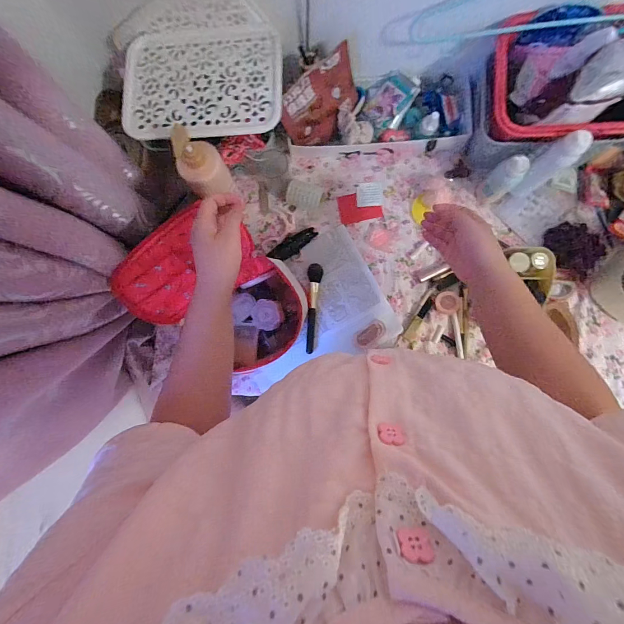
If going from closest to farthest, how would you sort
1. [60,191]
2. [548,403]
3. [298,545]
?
[298,545] → [548,403] → [60,191]

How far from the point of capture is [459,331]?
59.0 cm

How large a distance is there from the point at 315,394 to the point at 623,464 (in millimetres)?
182

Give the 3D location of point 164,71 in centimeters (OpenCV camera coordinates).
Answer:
(-22.0, -35.8, 47.9)

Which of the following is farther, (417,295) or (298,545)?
(417,295)

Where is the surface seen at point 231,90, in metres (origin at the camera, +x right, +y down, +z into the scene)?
(-0.117, -0.321, 0.467)

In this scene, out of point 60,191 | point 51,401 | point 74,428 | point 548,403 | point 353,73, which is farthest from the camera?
point 353,73

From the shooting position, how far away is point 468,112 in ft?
1.903

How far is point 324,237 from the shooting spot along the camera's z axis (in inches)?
24.50

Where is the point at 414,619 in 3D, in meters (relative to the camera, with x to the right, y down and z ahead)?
(0.041, 0.123, 0.129)

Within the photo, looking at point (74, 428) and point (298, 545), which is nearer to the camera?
point (298, 545)

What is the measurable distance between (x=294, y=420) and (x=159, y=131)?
0.466 meters

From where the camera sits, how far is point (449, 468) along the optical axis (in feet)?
0.586

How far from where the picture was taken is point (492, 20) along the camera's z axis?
0.521 meters

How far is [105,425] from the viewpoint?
583 mm

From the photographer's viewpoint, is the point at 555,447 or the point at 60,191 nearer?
the point at 555,447

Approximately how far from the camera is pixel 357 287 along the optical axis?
2.023ft

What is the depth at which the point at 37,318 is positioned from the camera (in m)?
0.347

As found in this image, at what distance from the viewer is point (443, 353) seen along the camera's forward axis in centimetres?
59.3

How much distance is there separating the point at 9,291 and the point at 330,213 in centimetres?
48.6

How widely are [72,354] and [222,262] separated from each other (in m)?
0.300

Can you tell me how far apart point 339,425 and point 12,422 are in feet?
1.404

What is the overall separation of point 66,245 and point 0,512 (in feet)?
1.157
